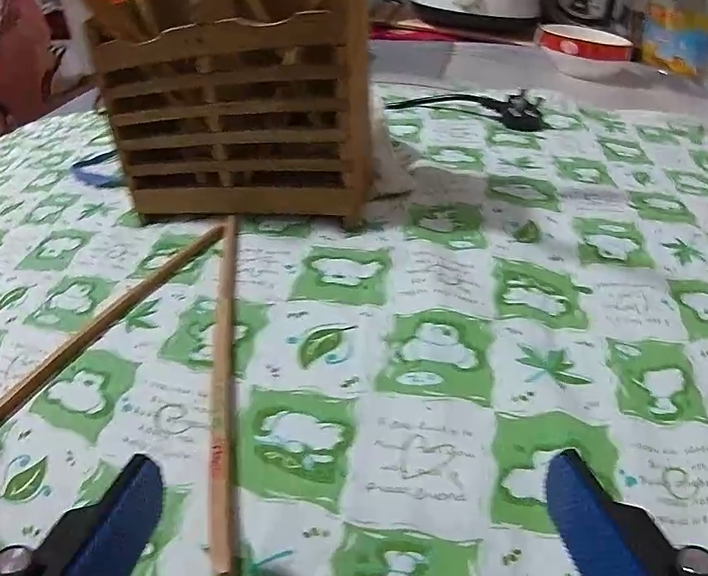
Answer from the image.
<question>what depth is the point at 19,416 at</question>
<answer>roughly 6.8 in</answer>
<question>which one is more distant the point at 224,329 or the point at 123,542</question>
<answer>the point at 224,329</answer>
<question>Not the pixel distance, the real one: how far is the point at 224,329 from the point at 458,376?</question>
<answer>roughly 3.9 in</answer>
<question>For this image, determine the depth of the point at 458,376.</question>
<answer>roughly 7.1 in</answer>
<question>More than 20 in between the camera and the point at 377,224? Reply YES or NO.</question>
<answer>NO</answer>
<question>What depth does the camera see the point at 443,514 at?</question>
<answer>roughly 5.4 in</answer>
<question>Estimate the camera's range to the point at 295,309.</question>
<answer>roughly 8.6 in</answer>
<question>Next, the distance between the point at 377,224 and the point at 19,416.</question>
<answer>roughly 8.1 in</answer>
